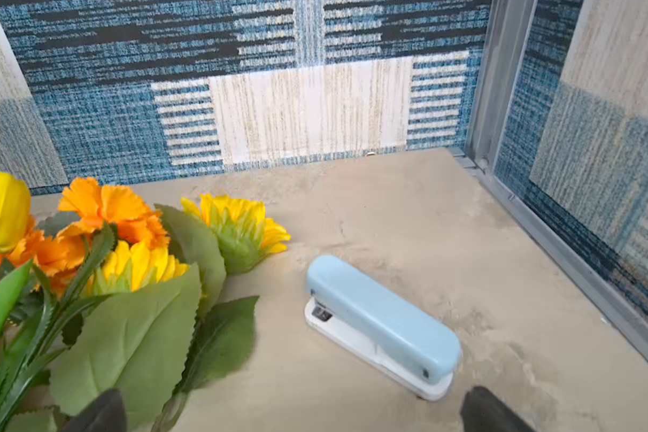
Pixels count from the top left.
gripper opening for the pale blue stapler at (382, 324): 4.9cm
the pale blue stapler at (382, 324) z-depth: 22.4cm
